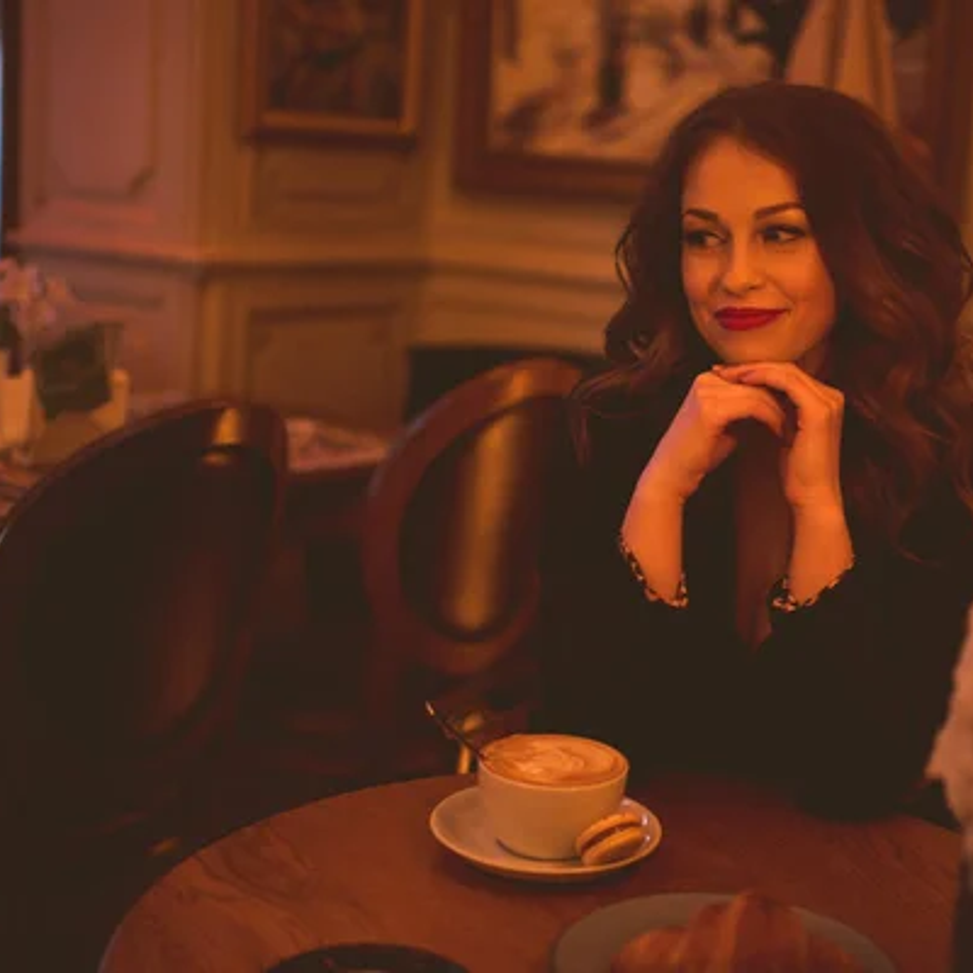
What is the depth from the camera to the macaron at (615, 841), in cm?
106.3
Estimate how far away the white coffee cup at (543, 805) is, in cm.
106.2
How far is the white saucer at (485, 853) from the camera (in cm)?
108.2
